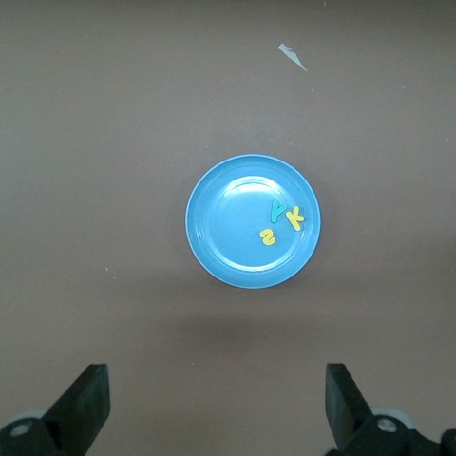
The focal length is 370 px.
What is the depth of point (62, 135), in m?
0.56
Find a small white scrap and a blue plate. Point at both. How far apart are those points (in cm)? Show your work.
Small white scrap: pixel (288, 51), depth: about 54.5 cm
Blue plate: pixel (250, 237), depth: about 55.9 cm
Offset across the image: about 28.1 cm
Depth offset = 55.9 - 54.5 = 1.4 cm
Total distance = sqrt(offset across the image^2 + depth offset^2) = sqrt(28.1^2 + 1.4^2) = 28.1 cm
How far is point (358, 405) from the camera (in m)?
0.12
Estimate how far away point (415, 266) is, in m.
0.57
